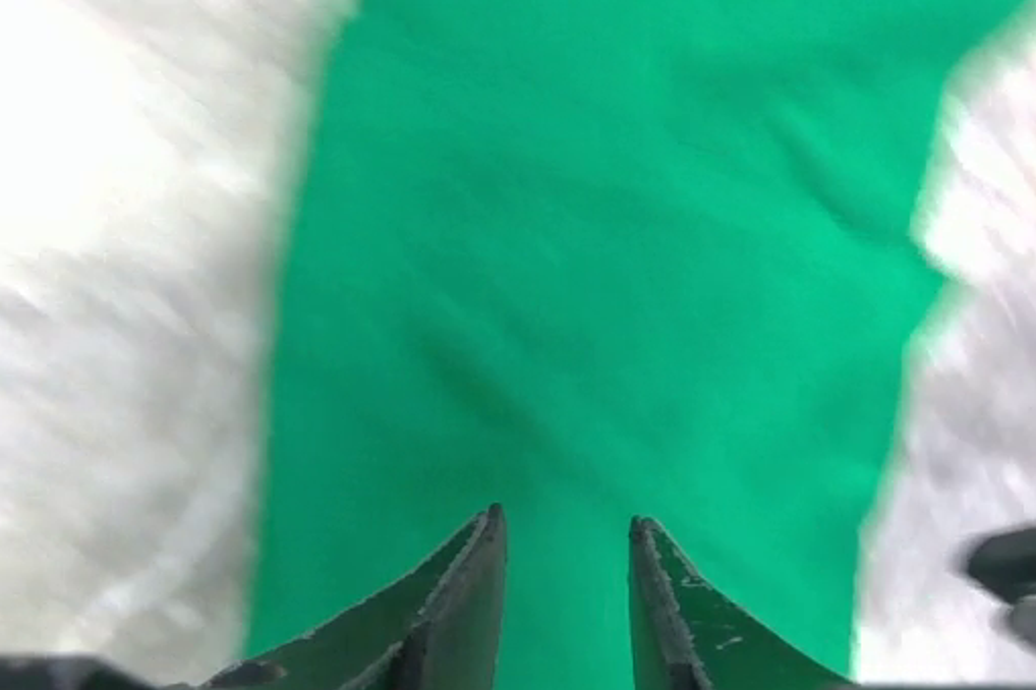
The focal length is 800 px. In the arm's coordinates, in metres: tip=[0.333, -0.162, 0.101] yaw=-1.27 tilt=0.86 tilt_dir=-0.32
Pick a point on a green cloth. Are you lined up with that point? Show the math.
Green cloth: at (607, 279)
Spot straight below the gripper: (400, 442)
Offset right in the picture: about 0.066 m
Offset up in the picture: about 0.043 m
Picture right, in the arm's axes = (cos(yaw), sin(yaw)) = (cos(-1.27), sin(-1.27)) = (0.296, -0.955)
Picture up, in the arm's axes = (-sin(yaw), cos(yaw)) = (0.955, 0.296)
Move = offset right * picture right + offset up * picture up = 0.066 * (0.296, -0.955) + 0.043 * (0.955, 0.296) = (0.061, -0.050) m
Target = tip + move = (0.333, -0.162) + (0.061, -0.050) = (0.394, -0.212) m
Length of the move = sqrt(0.061^2 + (-0.050)^2) = 0.079 m
Lined up (within 0.02 m)? 0.079 >= 0.02, so no
